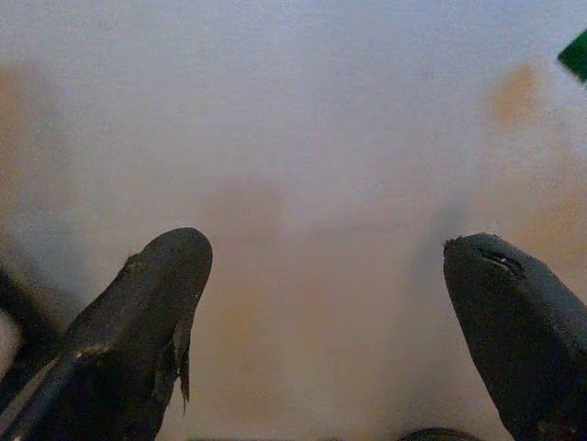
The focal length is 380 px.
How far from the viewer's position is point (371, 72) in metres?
0.25

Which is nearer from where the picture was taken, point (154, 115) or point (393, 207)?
point (154, 115)

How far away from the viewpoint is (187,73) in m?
0.25

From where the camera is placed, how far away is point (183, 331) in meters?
0.08

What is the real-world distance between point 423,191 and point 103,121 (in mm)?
245

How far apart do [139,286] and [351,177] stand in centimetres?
24.3

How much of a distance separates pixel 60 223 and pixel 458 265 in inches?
12.86

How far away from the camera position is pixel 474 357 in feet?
0.28

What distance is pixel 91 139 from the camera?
0.27 m

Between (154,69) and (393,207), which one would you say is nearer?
(154,69)

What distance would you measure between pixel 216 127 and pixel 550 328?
0.800 feet

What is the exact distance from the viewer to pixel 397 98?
25.9 cm

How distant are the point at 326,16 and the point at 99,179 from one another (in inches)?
8.03

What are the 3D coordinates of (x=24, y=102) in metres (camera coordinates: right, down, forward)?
(-0.183, -0.081, 0.253)

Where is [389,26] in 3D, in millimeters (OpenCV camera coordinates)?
(57, -121, 231)

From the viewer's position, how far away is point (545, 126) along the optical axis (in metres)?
0.27

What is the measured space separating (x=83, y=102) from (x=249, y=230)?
0.15 metres

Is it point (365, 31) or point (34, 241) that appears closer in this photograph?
point (365, 31)

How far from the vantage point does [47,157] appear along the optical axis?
27.8 cm

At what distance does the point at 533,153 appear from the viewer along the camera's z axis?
0.932 feet

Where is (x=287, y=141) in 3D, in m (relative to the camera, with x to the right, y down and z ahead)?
(-0.007, -0.059, 0.277)
